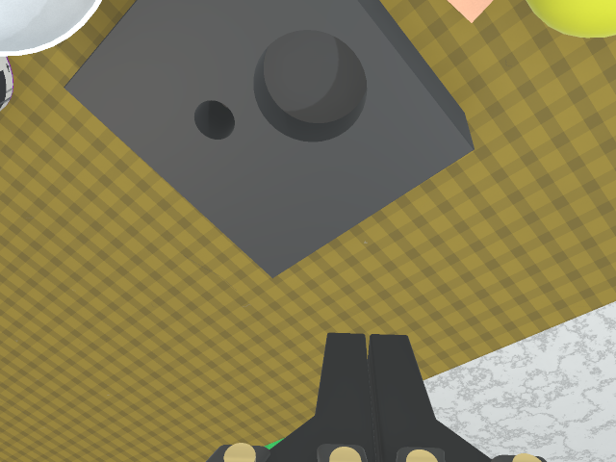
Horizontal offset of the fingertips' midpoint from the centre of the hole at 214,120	8.6cm
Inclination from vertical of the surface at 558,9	39 deg
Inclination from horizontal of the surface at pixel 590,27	51 deg
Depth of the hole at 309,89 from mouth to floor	2.4cm
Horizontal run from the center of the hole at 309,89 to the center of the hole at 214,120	5.2cm
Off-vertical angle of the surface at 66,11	34 deg
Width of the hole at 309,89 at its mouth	5.5cm
